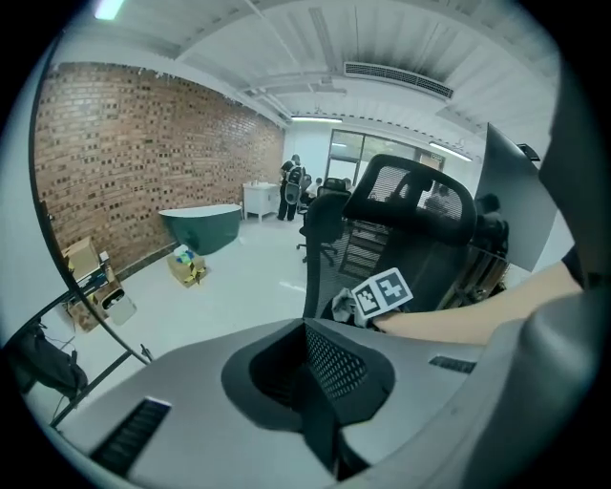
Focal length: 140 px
Query: Can you tell how far the spot at [391, 196] is from the camera?
Result: Estimated at 0.9 ft.
Query: I'd like the distance from the camera to the spot at [386, 142].
Result: Maybe 9.9 ft.
Query: Compare the depth of the spot at [299, 313] and the spot at [210, 138]. Which is farther?
Result: The spot at [210, 138] is deeper.
Query: Depth to the spot at [389, 317], please.
Result: 0.8 ft from the camera.
Query: What depth does the camera see the cloth at [343, 307] at?
Result: Depth: 1.2 ft.
